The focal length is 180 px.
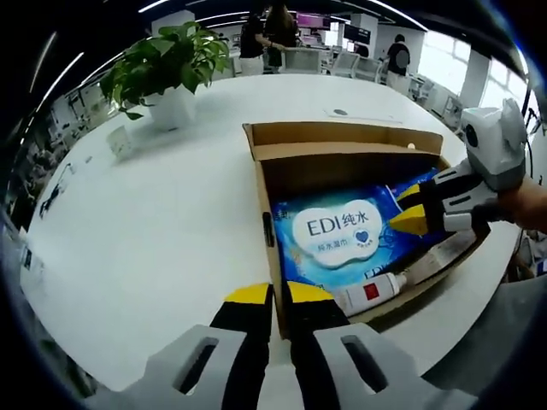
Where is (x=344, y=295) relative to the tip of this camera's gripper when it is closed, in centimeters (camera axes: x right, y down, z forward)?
(5.7, 2.6, 0.6)

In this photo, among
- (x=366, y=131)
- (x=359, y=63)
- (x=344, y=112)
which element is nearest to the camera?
(x=366, y=131)

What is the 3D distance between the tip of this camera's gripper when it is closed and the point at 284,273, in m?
0.027

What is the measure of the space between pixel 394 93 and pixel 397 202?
39.22 inches

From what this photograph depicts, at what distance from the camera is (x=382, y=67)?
2.232m

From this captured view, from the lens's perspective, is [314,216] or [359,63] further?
[359,63]

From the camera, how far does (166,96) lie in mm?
321

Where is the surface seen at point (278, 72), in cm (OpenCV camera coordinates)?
(-2.1, -173.2, 193.1)

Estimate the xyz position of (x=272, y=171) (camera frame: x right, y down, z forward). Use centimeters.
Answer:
(-0.8, -3.3, 18.1)

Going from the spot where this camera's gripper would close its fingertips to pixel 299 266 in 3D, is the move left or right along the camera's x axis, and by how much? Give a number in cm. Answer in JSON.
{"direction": "right", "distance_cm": 2.2}

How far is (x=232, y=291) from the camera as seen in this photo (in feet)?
0.581

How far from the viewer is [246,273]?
191 millimetres

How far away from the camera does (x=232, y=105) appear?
1.605 ft

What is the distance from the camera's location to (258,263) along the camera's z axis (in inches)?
7.82

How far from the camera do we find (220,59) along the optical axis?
359 mm

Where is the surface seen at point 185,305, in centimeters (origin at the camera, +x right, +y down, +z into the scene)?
(-10.8, 11.7, 16.2)

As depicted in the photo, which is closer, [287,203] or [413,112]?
[287,203]

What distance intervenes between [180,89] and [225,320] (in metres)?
0.481

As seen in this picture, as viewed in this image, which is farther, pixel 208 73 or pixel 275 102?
pixel 275 102

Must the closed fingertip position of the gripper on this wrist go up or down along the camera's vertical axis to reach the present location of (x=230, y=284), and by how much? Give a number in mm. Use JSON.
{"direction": "down", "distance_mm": 40}

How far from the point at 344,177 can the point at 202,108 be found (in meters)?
0.529

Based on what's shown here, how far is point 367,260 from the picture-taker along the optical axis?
0.175 metres

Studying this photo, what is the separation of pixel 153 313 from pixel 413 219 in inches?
12.33

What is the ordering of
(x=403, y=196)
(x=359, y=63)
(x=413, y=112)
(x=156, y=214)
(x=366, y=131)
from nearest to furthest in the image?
(x=403, y=196)
(x=156, y=214)
(x=366, y=131)
(x=413, y=112)
(x=359, y=63)

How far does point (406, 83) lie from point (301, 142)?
4153mm

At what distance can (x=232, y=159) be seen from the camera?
1.032ft

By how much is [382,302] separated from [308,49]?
2205 millimetres
